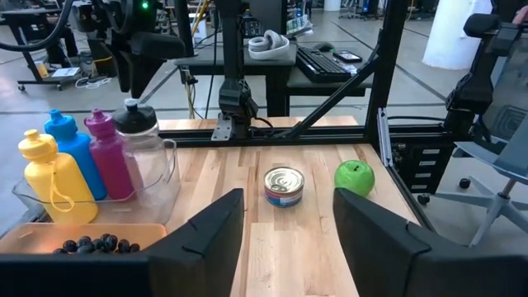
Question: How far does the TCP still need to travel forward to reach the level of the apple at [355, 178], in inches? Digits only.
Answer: 14.8

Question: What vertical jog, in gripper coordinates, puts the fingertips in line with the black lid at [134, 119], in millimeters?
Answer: 49 down

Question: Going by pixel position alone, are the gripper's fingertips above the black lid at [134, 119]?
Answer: no

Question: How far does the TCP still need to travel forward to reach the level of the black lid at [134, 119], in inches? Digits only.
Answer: 13.8

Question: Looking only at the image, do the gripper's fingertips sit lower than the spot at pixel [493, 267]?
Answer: no

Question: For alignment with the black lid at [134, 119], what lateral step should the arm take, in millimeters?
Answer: 237 to the left

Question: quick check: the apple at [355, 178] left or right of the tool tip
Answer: right

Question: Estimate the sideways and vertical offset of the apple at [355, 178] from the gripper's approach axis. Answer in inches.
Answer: 6.4 to the right; 6.8 down

